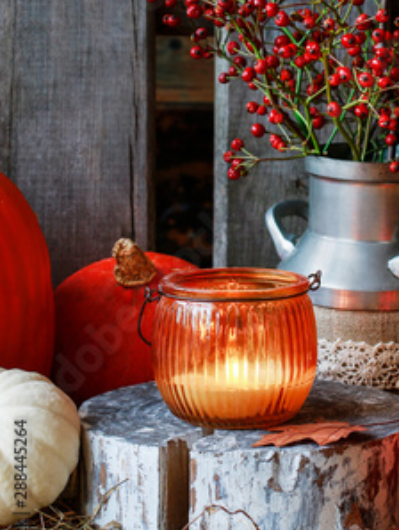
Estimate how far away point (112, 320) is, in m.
1.385
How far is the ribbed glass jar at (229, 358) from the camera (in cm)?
121.3
